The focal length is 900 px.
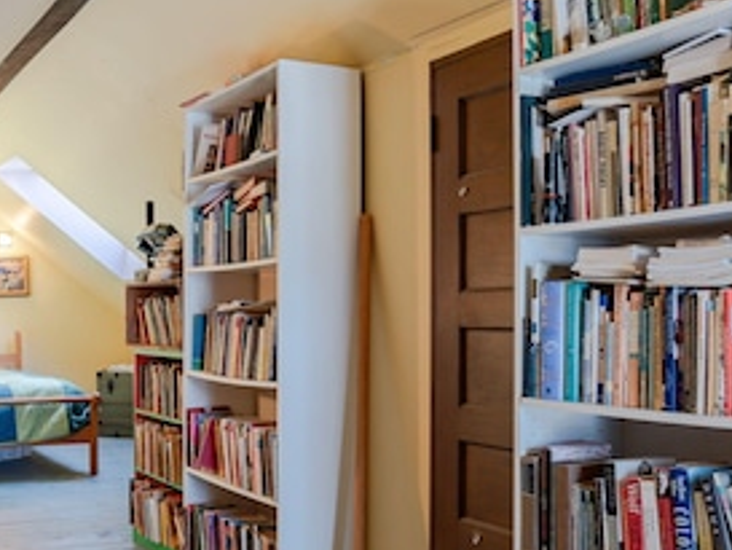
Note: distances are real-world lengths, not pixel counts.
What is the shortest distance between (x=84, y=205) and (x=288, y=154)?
126 inches

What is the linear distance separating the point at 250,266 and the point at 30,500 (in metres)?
2.74

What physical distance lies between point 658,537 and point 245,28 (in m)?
2.38

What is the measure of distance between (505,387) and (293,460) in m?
0.82

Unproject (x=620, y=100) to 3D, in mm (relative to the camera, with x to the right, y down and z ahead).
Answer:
(528, -371, 2134)

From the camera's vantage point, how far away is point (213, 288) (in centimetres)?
394

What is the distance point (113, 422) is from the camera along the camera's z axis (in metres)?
7.88

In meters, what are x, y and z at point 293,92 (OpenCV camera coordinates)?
(-0.27, -0.64, 3.22)

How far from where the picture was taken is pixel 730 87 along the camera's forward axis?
6.23 feet

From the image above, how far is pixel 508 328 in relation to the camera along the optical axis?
2795mm

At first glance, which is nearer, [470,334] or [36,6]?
[470,334]

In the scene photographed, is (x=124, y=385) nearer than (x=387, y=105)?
No

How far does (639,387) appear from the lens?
2029mm

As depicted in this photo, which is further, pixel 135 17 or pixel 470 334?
pixel 135 17

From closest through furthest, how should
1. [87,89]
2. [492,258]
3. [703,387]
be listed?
[703,387] → [492,258] → [87,89]

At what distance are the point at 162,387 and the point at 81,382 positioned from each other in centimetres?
463

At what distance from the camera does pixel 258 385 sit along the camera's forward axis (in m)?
3.31

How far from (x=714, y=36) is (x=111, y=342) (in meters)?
7.48

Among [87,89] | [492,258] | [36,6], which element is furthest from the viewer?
[87,89]

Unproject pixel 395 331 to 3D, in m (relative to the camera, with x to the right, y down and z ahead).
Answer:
(0.09, 0.20, 3.25)

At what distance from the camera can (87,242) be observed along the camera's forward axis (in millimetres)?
7453

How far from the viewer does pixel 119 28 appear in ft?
13.1

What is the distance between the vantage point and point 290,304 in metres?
3.18
